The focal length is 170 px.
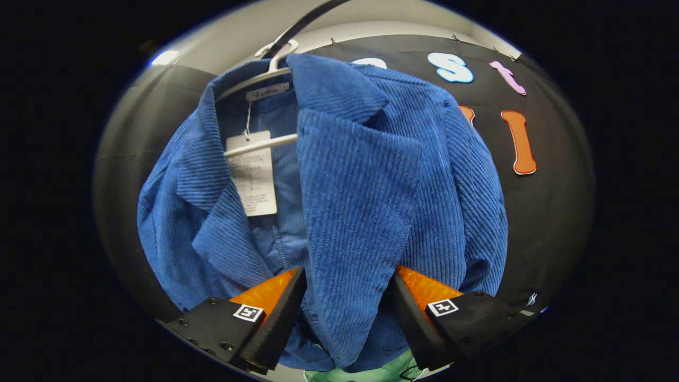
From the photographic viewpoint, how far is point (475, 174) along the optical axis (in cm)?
10.7

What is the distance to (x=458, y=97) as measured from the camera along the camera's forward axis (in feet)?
1.463

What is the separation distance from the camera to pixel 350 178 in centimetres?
9.7

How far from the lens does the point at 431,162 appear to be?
11.7 centimetres

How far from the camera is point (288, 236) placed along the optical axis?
16.7 cm

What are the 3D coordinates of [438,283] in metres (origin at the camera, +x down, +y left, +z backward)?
(0.070, -0.068, -0.090)

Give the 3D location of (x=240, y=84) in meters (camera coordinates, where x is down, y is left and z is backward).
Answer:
(-0.146, 0.118, -0.131)

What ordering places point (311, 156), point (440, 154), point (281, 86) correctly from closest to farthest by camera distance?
point (311, 156)
point (440, 154)
point (281, 86)

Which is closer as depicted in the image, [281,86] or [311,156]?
[311,156]

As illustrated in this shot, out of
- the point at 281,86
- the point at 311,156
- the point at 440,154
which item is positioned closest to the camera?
the point at 311,156

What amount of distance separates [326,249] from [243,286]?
0.360 feet

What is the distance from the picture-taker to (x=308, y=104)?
97mm

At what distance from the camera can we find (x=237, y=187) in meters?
0.151

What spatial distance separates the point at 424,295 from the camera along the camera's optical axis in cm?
8.0

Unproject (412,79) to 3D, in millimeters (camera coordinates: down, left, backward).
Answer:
(-133, -71, -124)

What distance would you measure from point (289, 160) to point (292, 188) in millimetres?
31

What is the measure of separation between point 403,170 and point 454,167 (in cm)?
4.9

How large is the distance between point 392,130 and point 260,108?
0.489 feet

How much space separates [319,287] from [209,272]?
129mm

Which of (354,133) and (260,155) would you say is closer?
(354,133)

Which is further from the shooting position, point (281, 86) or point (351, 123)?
point (281, 86)

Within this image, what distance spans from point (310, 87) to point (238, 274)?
0.186 metres

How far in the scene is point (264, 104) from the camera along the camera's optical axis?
0.510 feet
